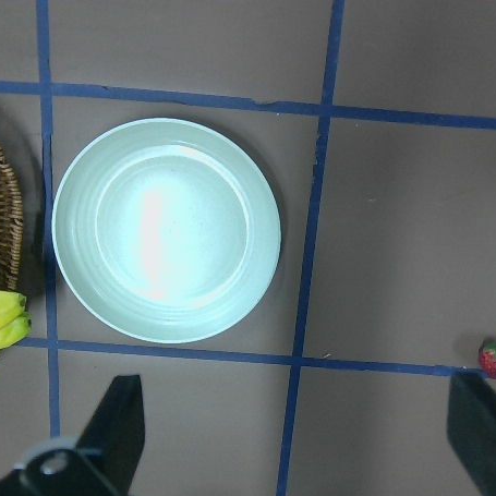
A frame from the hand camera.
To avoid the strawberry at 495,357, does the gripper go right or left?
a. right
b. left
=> b
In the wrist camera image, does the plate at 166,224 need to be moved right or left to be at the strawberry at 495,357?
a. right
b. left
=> a
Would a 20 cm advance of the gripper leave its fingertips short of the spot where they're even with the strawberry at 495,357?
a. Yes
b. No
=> a
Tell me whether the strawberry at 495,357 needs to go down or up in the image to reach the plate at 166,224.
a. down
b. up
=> b
